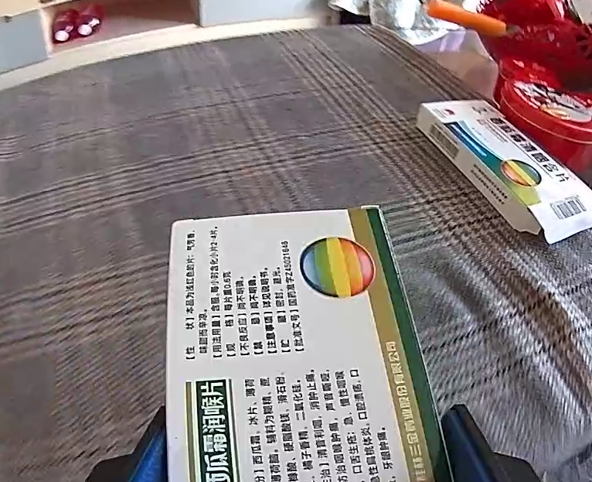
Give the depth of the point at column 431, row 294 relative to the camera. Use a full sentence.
The distance between the camera and the point at column 431, row 294 comes out to 26.2 cm.
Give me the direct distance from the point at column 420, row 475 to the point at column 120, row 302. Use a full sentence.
The actual distance between the point at column 420, row 475 and the point at column 120, row 302 is close to 20.2 cm.
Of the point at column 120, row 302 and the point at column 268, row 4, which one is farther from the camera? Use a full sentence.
Between the point at column 268, row 4 and the point at column 120, row 302, the one lying at greater depth is the point at column 268, row 4.
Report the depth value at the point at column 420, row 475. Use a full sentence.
The z-distance from the camera to the point at column 420, row 475 is 9.5 cm.
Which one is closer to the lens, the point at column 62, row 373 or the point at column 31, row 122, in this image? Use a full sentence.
Measured from the camera, the closer of the point at column 62, row 373 and the point at column 31, row 122 is the point at column 62, row 373.
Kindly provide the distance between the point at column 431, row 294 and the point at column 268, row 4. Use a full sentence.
A straight line from the point at column 431, row 294 to the point at column 268, row 4 would be 144.9 cm long.
